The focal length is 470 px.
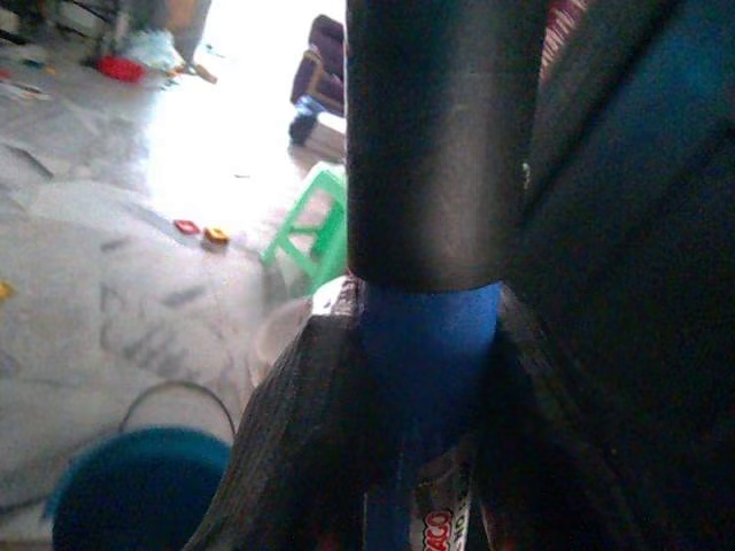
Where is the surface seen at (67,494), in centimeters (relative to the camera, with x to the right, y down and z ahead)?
(-36.1, 27.3, 56.2)

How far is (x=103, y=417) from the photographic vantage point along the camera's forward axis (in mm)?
920

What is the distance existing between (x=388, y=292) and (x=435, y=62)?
0.029 metres

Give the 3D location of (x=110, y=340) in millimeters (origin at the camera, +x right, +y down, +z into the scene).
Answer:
(-593, 170, 1078)

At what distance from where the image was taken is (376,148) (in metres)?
0.060

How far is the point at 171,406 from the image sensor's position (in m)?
1.002

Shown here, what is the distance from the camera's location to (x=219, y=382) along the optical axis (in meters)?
1.116

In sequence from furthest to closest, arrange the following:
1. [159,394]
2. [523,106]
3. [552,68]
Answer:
[159,394] → [552,68] → [523,106]

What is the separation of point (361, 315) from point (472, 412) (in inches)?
0.93

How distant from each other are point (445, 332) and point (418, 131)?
0.027 metres

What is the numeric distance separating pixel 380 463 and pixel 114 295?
1297 millimetres

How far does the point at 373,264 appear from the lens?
2.50 inches

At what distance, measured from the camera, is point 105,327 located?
1.100m

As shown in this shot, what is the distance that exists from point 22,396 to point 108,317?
27.6 centimetres

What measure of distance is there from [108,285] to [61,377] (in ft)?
1.066

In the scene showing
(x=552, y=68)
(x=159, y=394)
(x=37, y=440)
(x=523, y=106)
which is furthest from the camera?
(x=159, y=394)

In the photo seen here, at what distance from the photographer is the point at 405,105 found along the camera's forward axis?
57mm

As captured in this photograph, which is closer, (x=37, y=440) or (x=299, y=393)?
(x=299, y=393)

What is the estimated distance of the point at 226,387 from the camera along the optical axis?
1111 mm

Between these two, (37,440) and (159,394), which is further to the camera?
(159,394)

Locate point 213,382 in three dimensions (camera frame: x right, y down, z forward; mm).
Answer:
(-368, 274, 1107)

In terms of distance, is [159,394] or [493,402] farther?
[159,394]

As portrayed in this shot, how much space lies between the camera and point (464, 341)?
66mm
